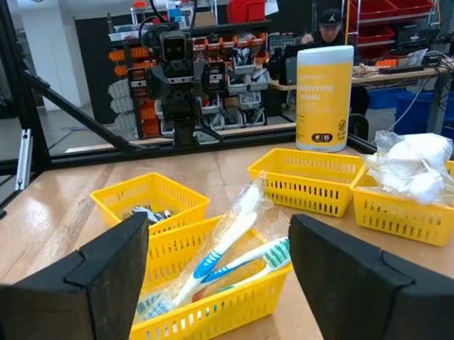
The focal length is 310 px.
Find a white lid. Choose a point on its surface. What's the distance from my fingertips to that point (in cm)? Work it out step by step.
Where the fingertips would meet: at (217, 224), depth ≈ 10.9 cm
White lid: at (333, 55), depth ≈ 59.2 cm
Ahead = object depth - fingertip depth = 59.2 - 10.9 = 48.3 cm
Right of the fingertips ≈ 27.3 cm
Down from the fingertips ≈ -24.6 cm
Total distance = √(ahead² + right² + down²) = √(48.3² + 27.3² + (-24.6)²) = 60.7 cm
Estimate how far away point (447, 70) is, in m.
2.18
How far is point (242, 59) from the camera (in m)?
2.21
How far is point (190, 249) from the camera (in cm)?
34.9
